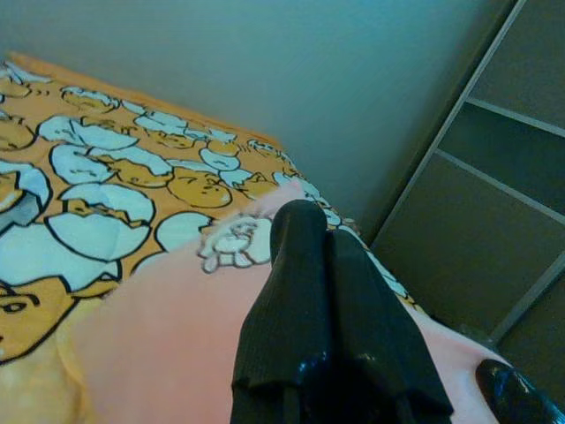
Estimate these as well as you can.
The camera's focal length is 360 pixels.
<question>What is the depth value of pixel (212, 170), in millimetres? Answer in a sentence.</question>
<answer>From the look of it, pixel (212, 170) is 859mm from the camera.</answer>
<question>Which is farther out, pixel (470, 87) or pixel (143, 244)? Answer in a sentence.</question>
<answer>Between pixel (470, 87) and pixel (143, 244), the more distant from the lens is pixel (470, 87).</answer>
<question>is pixel (144, 165) more distant from the lens than pixel (21, 139)</question>
<answer>yes</answer>
<question>How far from pixel (23, 59) is pixel (21, 139), in millimetres? Tell me briefly.</question>
<answer>The distance separating pixel (21, 139) and pixel (23, 59) is roughly 471mm.</answer>
<question>does the camera sit more than 100mm from pixel (481, 361)</question>
<answer>yes</answer>
<question>depth of pixel (23, 59)
(in millimetres) Tell me briefly.</question>
<answer>From the lens, pixel (23, 59) is about 943mm away.</answer>
<question>How far would I have to move to get from pixel (481, 361) to pixel (212, 170) in a straight line, in millimetres? Tell me briefly.</question>
<answer>The distance separating pixel (481, 361) and pixel (212, 170) is roughly 724mm.</answer>
